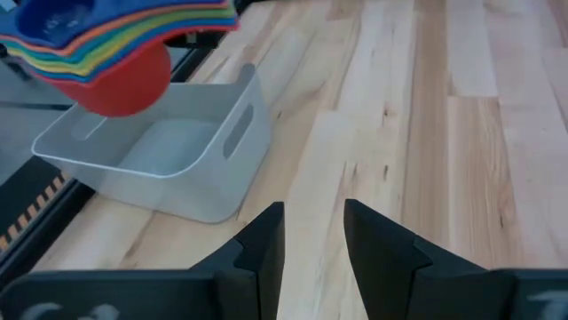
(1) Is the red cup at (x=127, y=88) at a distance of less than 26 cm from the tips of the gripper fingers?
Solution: yep
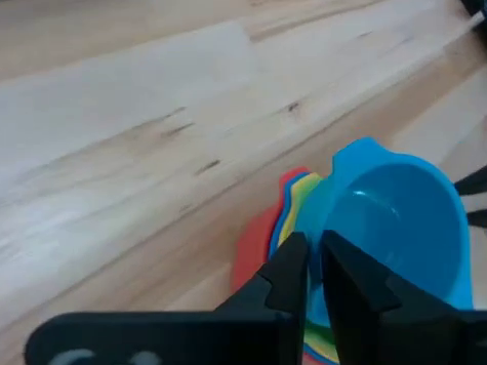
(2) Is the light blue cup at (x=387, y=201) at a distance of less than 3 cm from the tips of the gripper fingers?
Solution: nope
